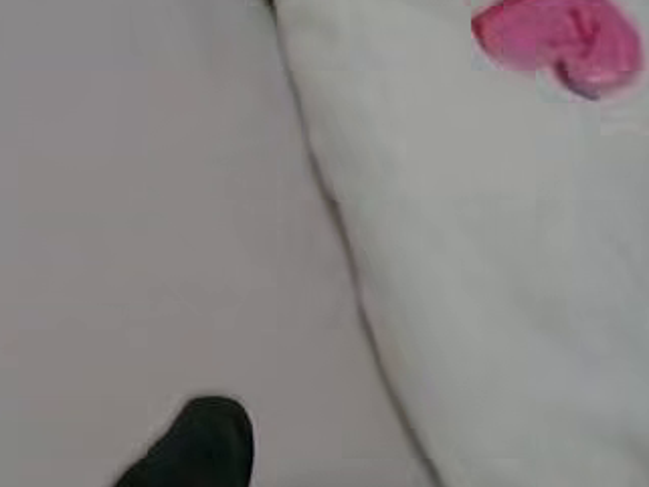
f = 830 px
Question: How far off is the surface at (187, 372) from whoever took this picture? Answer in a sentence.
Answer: The distance between the lens and the surface at (187, 372) is 13.7 inches.

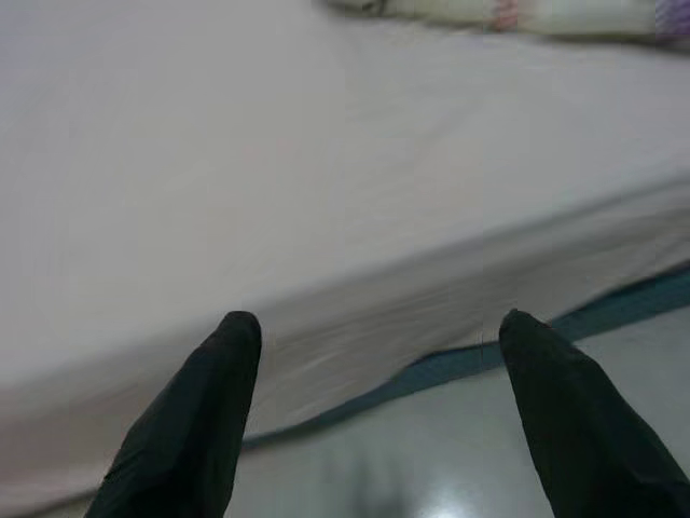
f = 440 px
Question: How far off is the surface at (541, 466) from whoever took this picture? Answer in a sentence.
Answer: The distance between the lens and the surface at (541, 466) is 3.4 inches.

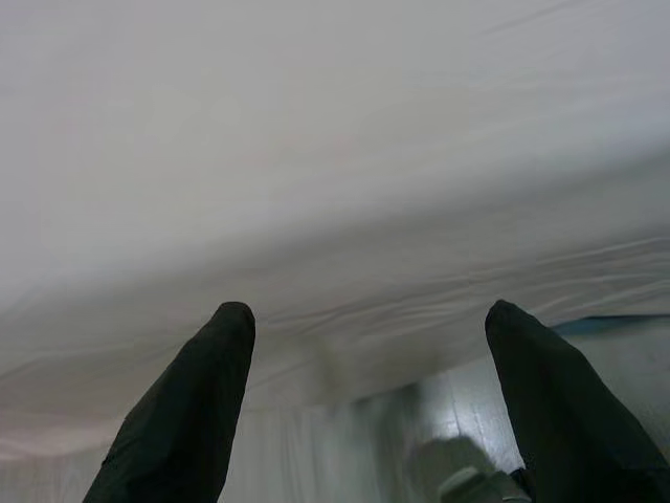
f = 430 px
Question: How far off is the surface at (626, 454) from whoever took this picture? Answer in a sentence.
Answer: The distance between the lens and the surface at (626, 454) is 2.3 inches.

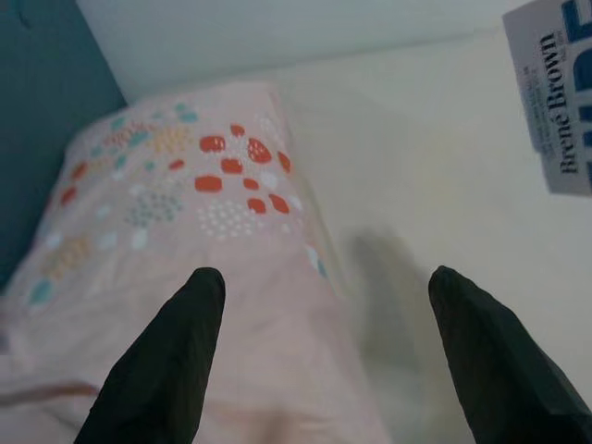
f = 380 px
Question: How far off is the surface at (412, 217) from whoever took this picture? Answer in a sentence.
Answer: The distance between the lens and the surface at (412, 217) is 19.8 inches.

